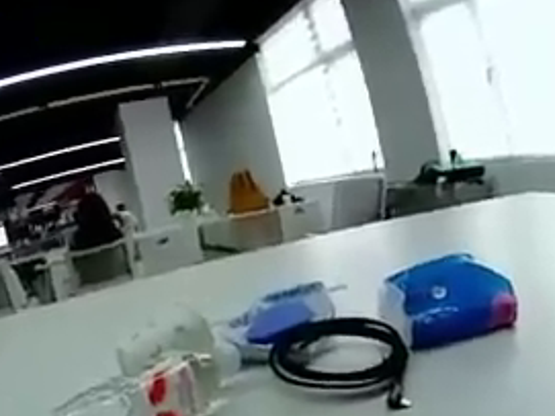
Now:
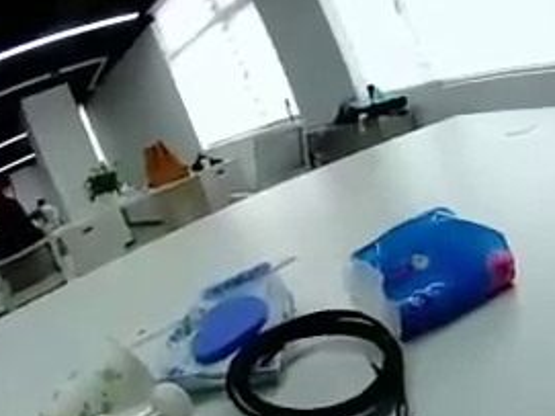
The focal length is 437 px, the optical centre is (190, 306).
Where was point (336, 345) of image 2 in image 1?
[360, 345]
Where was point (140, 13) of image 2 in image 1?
[247, 41]
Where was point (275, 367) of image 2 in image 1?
[309, 352]
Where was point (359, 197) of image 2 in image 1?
[415, 248]
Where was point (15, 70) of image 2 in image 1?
[119, 75]
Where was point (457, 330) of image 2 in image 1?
[458, 349]
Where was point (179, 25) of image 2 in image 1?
[282, 60]
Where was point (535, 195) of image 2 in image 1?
out of view
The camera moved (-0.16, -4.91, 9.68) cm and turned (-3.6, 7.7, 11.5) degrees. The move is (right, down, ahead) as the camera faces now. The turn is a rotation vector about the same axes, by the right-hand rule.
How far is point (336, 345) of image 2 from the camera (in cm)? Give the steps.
In image 1: (360, 345)
Lens distortion: too large to triangulate
Depth by eye ≈ 34.9 cm
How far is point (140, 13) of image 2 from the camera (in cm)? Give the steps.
In image 1: (247, 41)
Lens distortion: too large to triangulate
Depth by eye ≈ 436.2 cm
